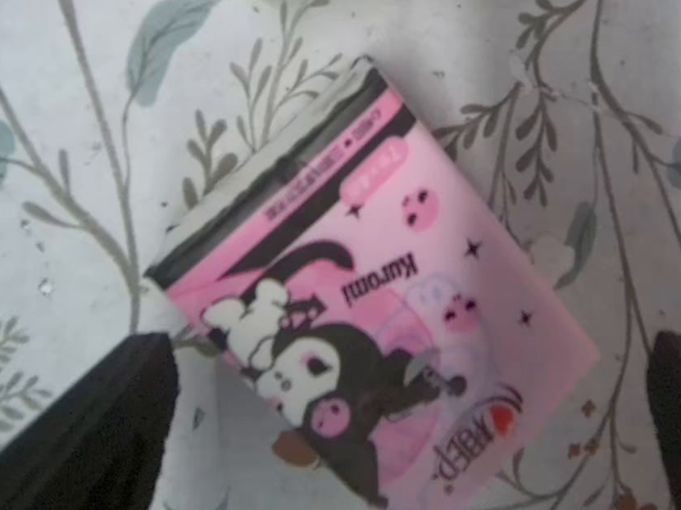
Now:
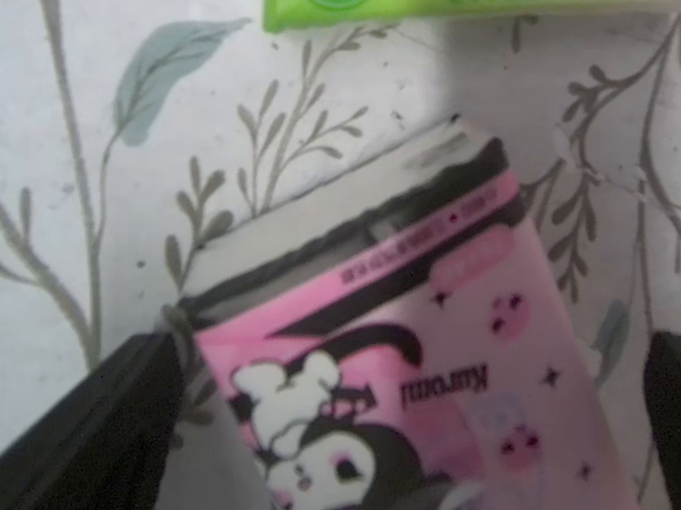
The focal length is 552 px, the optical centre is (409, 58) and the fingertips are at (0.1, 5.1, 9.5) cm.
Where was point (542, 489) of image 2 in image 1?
[489, 341]
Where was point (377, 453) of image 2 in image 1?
[338, 347]
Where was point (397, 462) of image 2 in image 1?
[356, 349]
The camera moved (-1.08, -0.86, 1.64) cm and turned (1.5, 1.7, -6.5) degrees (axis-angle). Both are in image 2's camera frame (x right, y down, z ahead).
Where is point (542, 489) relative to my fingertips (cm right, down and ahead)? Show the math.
Match in image 1: (489, 341)
Lens distortion: small
With the camera's turn undone = (489, 341) rotated by (-1.5, -1.7, 6.5) degrees = (440, 365)
Shift in y = 365 - 489 = -124 px
Pixels from centre = 365 - 58 = 307 px
Depth = (focal length * move down - pixels from centre * move ahead) / shift = (552 * (-0.86) - 307 * 1.64) / (-124) = (-474.72 - 503.48) / (-124) = -978.2 / (-124) = 7.9 cm
Right of the camera ~ 1.9 cm
Down from the camera ~ 5.8 cm
From the fingertips = (right, down, depth) - fingertips = (1.9, 5.8, 7.9) - (0.1, 5.1, 9.5) = (1.8, 0.7, -1.6) cm
Would closing now pinch that exact spot? yes
